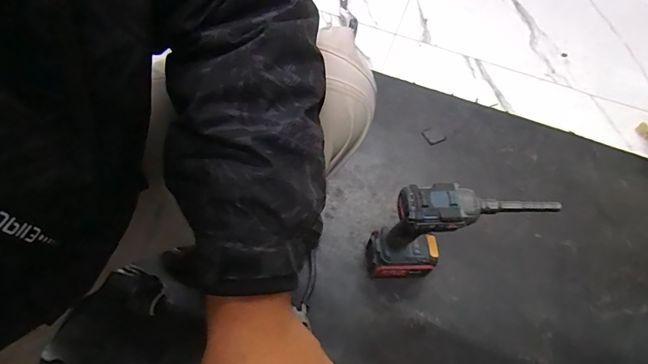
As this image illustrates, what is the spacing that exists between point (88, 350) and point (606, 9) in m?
1.68

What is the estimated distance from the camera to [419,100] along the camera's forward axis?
98.9 centimetres

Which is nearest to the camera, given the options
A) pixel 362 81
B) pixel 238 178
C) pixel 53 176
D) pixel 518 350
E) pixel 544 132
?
pixel 53 176

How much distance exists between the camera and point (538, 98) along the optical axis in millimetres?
1071

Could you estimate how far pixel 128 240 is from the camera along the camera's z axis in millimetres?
482

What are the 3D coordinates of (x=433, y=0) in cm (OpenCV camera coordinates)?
(36.5, -60.4, 134.5)

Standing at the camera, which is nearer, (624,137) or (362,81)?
(362,81)

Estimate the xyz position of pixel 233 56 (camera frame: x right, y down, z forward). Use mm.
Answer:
(-60, -83, 268)

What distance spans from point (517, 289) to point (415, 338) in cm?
24.1

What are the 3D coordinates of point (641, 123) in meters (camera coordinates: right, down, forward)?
(0.786, -0.145, 1.004)

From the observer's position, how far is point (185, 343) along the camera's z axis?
2.361 feet

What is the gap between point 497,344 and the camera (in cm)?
75.6

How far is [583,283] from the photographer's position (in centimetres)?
81.6

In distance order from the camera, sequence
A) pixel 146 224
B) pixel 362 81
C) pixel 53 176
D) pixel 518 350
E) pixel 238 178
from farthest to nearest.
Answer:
pixel 518 350 → pixel 146 224 → pixel 362 81 → pixel 238 178 → pixel 53 176

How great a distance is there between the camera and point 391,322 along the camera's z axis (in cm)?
75.2

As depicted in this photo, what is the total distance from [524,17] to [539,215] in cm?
65.7

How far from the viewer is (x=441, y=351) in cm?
73.7

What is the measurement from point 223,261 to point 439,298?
2.048ft

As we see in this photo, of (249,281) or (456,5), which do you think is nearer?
(249,281)

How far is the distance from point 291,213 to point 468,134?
30.97 inches

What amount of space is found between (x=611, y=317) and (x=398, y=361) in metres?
0.43

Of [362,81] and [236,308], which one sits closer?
[236,308]

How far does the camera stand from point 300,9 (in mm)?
287
